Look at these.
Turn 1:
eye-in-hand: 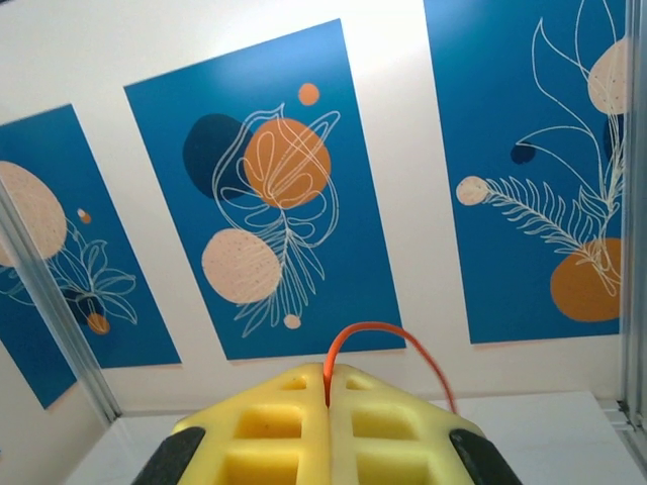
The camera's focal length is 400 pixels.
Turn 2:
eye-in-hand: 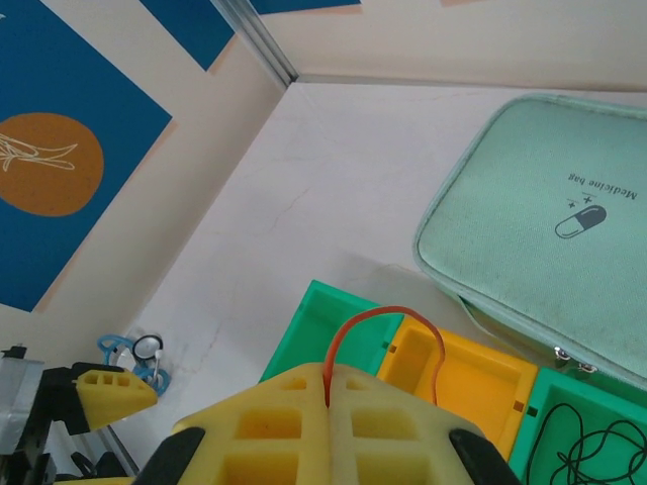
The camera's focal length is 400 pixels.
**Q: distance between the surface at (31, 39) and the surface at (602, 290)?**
about 73.9 centimeters

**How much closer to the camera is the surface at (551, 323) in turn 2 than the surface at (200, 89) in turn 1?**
38.4 centimeters

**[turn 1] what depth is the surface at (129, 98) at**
about 72.5 centimeters

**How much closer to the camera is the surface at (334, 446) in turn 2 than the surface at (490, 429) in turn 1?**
66.9 centimeters

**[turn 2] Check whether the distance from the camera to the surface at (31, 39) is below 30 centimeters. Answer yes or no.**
no

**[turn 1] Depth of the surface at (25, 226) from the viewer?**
about 89.4 centimeters

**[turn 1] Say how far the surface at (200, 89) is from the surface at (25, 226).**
about 55.5 centimeters

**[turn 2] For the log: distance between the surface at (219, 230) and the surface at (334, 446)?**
about 67.5 centimeters

